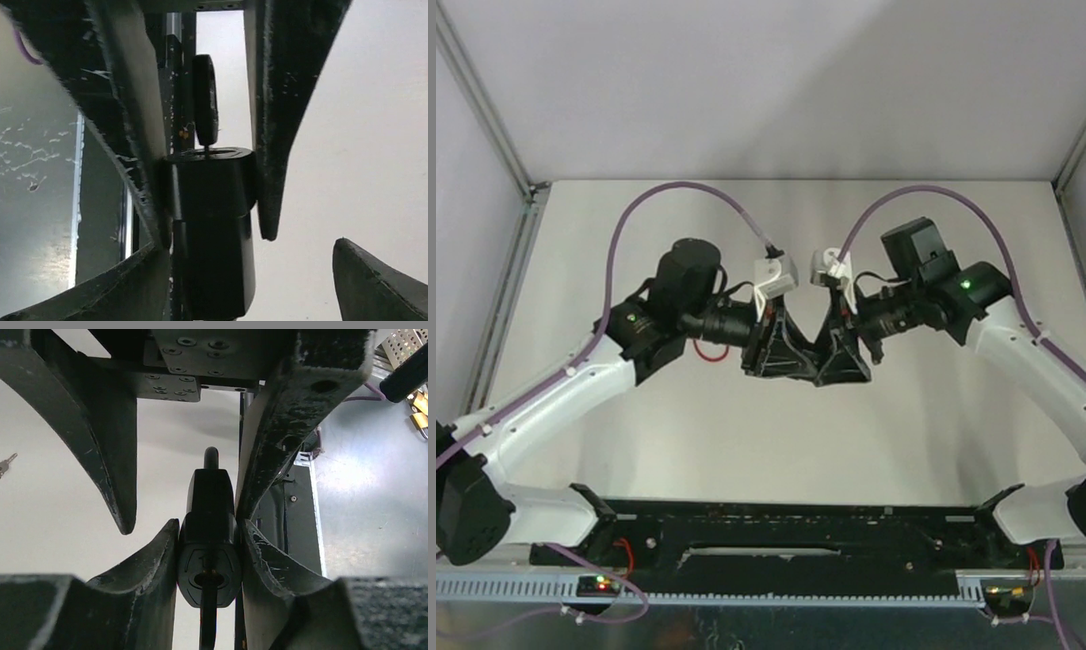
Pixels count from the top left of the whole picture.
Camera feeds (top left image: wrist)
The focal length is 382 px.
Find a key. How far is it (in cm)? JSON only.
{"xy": [205, 97], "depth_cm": 11.7}
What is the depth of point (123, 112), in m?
0.088
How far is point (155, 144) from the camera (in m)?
0.110
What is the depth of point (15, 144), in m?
0.488
